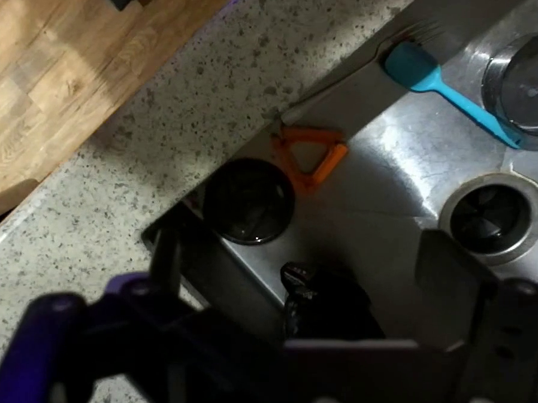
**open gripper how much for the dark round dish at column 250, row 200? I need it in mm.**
110 mm

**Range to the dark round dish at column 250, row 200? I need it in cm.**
52.7 cm

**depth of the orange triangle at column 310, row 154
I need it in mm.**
511 mm

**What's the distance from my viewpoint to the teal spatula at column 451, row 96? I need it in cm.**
47.4 cm

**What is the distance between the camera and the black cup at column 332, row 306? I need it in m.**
0.424 m

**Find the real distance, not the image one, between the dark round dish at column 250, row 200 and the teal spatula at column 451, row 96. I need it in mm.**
246 mm

